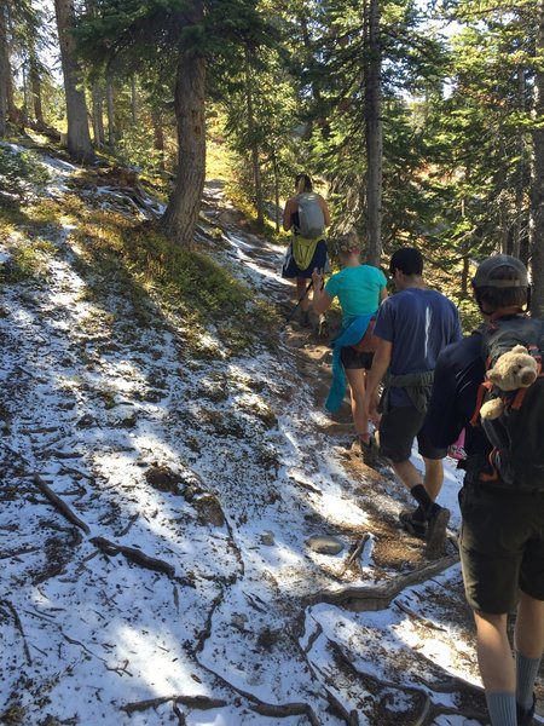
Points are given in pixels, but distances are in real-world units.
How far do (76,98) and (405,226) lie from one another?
1003 cm

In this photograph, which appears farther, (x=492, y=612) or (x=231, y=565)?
(x=231, y=565)

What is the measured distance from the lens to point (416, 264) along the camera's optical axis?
4.45 m

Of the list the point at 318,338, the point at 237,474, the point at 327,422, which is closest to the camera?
the point at 237,474

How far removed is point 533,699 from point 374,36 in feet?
34.3

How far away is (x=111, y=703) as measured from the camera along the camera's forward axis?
2.71m

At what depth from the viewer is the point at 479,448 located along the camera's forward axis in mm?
2656

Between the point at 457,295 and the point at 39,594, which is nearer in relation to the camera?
the point at 39,594

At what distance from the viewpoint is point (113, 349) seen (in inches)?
256

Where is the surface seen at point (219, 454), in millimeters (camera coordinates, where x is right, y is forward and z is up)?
(-530, 5309, -920)

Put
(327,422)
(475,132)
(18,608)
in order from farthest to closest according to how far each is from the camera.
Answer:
(475,132)
(327,422)
(18,608)

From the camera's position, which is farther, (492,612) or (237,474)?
(237,474)

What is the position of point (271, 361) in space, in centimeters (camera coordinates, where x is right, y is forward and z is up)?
(-1, 788, 3)

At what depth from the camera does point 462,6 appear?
35.4 feet

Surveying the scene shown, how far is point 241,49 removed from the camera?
1041 centimetres

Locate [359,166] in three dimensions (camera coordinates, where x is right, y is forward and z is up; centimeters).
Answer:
(215, 1290, 481)

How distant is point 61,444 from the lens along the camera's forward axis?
4.74m

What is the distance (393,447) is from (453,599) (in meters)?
1.26

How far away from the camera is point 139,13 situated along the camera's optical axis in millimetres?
8117

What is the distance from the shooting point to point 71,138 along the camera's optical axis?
15.2 metres

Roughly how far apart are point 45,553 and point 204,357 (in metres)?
3.80

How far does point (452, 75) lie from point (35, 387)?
34.4ft

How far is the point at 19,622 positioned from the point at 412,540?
10.5 feet
